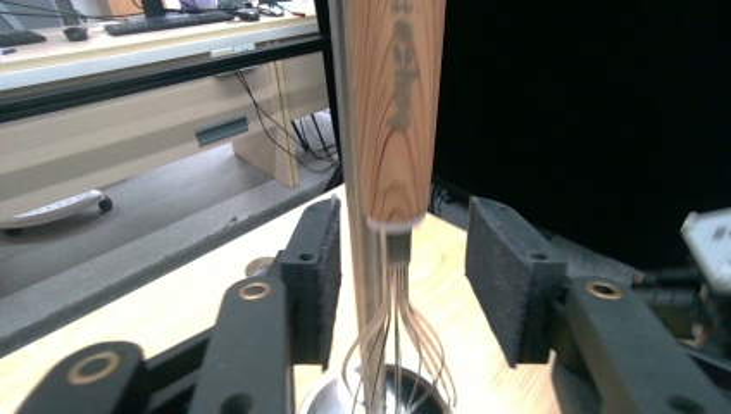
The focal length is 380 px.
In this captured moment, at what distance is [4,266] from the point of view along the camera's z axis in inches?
55.14

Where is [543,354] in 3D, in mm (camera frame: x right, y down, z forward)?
(41, 34, 86)

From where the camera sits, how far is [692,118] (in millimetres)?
852

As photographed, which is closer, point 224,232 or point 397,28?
point 397,28

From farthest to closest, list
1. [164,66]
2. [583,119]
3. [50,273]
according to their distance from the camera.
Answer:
1. [50,273]
2. [164,66]
3. [583,119]

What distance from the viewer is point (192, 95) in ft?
4.325

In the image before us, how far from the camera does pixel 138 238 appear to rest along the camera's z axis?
4.920 feet

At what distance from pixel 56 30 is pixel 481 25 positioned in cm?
142.1

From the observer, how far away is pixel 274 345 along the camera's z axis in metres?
0.058

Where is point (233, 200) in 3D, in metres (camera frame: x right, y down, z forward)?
(-0.604, -0.029, 1.703)

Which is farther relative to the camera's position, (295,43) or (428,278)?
(295,43)

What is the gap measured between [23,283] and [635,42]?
2012 millimetres

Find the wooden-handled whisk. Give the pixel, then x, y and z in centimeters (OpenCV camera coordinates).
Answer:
(395, 130), at (0.7, -1.8, 8.9)

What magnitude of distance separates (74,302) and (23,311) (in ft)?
0.520

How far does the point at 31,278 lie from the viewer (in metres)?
1.343

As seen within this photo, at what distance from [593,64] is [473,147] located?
45.1 cm

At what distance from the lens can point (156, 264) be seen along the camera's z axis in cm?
137.1

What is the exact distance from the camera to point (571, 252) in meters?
1.311
